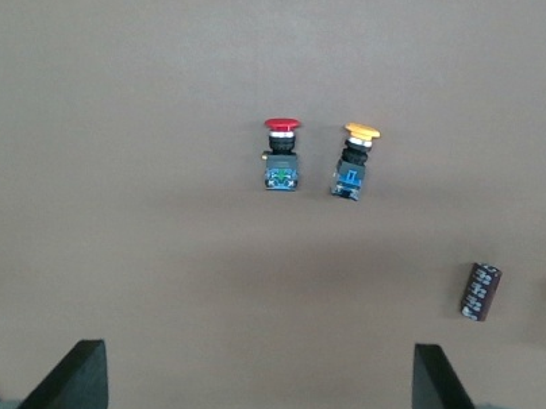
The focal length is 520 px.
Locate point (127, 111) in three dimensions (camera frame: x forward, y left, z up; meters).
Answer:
(0.598, 0.165, 0.107)

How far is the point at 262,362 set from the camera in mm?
649

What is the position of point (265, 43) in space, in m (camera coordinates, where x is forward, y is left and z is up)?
(0.575, 0.008, 0.180)

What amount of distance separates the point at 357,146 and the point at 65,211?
0.347 metres

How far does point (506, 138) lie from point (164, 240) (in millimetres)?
413

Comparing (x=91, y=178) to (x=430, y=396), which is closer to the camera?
(x=430, y=396)

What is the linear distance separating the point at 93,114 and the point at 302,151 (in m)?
0.242

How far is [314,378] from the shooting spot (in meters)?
0.649

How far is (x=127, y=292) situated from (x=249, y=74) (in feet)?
0.968

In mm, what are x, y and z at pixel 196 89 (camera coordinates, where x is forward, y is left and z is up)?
(589, 86, 130)

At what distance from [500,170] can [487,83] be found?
0.102 metres

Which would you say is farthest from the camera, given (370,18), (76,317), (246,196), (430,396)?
(76,317)

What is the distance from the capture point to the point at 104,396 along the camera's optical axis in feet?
0.524

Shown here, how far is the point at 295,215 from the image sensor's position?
2.005ft

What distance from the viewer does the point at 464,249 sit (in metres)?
0.609

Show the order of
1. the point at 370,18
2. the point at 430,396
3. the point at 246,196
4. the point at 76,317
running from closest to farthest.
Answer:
1. the point at 430,396
2. the point at 370,18
3. the point at 246,196
4. the point at 76,317

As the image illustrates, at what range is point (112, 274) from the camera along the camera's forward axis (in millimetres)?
637

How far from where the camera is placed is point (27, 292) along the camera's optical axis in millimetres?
647

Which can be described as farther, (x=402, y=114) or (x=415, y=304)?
(x=415, y=304)

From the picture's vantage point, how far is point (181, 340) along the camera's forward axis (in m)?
0.648

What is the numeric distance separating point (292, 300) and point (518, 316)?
271 millimetres

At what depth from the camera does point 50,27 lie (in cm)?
58.4

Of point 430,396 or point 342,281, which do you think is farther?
point 342,281
